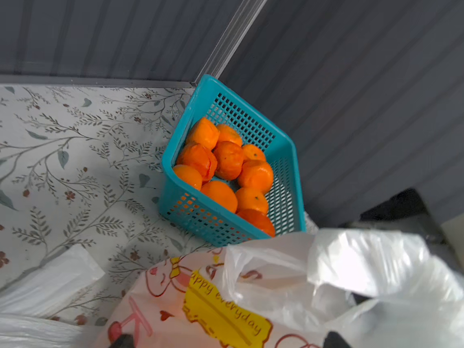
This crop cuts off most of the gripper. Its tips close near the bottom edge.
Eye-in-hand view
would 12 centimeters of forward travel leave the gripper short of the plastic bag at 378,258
no

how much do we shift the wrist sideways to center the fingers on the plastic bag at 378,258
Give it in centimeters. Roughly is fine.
The arm's lateral step to align the jaws with the plastic bag at 378,258 is 8 centimeters to the right.

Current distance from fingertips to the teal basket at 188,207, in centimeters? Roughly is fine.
From the fingertips, the distance to the teal basket at 188,207 comes to 30 centimeters.

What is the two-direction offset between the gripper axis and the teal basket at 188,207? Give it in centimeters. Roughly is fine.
The alignment correction needed for the teal basket at 188,207 in gripper coordinates is 6 centimeters to the left and 11 centimeters down.

